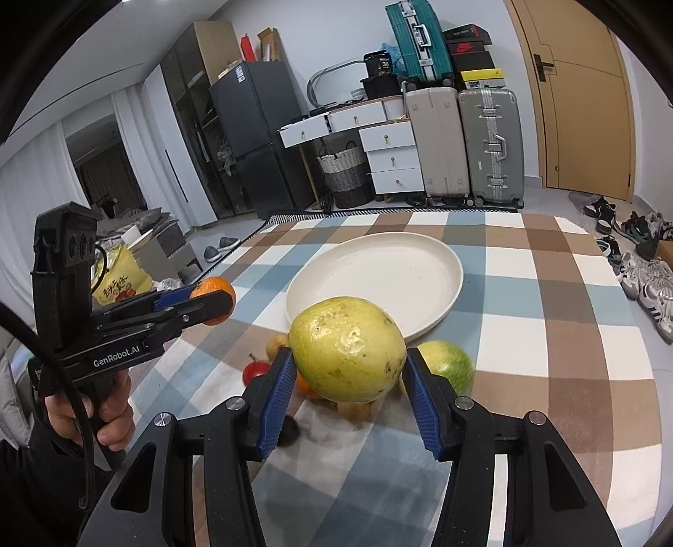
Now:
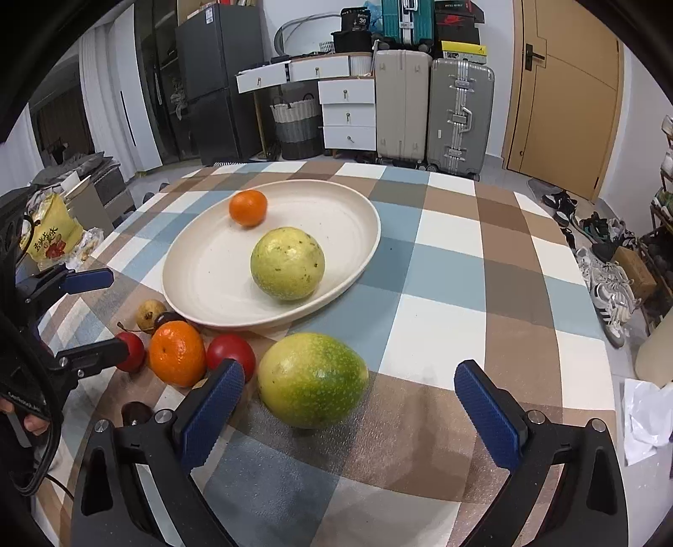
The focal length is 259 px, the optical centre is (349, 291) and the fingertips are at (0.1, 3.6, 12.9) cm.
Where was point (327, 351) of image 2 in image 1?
[450, 348]
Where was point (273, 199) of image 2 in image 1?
[366, 250]
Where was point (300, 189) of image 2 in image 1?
[386, 240]
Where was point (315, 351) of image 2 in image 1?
[443, 349]
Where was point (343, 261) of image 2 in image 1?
[437, 295]
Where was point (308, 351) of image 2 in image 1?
[439, 350]
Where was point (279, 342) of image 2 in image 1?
[419, 347]
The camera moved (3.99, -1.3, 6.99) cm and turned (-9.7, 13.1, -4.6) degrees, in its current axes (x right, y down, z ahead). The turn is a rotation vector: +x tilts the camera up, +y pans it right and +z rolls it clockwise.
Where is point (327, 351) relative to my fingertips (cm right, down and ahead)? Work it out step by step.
In image 1: (450, 348)
Lens distortion: too large to triangulate
Depth ≈ 11.9 cm
Right of the camera = (x − centre x) × depth ÷ focal length = (327 − 349) × 11.9 ÷ 259 = -1.0 cm
Down from the camera = (y − centre y) × depth ÷ focal length = (351 − 291) × 11.9 ÷ 259 = 2.8 cm
From the fingertips = (right, down, depth) − fingertips = (-1.0, 2.8, 11.9) − (0.1, 3.6, 12.9) = (-1.1, -0.8, -1.0) cm
Between the fingers? maybe
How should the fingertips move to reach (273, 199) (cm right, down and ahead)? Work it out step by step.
In image 1: (366, 250)
Lens distortion: too large to triangulate
Depth ≈ 30.0 cm
Right of the camera ≈ -9.5 cm
Down from the camera ≈ -11.5 cm
From the fingertips = (right, down, depth) − fingertips = (-9.5, -11.5, 30.0) − (0.1, 3.6, 12.9) = (-9.6, -15.1, 17.1) cm
Between the fingers? no
